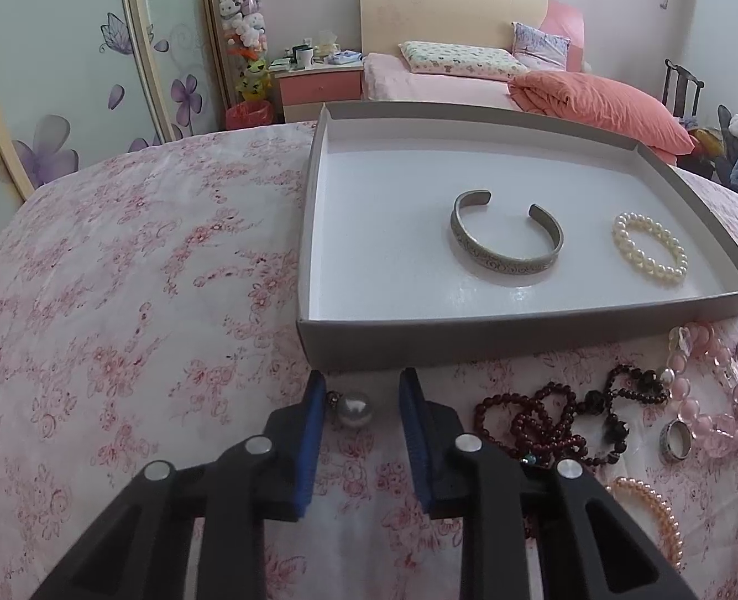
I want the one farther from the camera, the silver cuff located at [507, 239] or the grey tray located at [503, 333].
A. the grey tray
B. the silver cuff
B. the silver cuff
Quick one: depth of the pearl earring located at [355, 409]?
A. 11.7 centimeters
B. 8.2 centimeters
A. 11.7 centimeters
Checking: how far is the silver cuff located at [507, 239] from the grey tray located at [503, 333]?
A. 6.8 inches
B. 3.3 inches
B. 3.3 inches
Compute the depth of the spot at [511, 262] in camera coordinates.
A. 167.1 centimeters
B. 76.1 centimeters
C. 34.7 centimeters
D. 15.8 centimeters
D. 15.8 centimeters
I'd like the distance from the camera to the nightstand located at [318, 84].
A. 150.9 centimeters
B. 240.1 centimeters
A. 150.9 centimeters
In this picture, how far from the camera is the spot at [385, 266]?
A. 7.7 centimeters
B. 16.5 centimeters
B. 16.5 centimeters
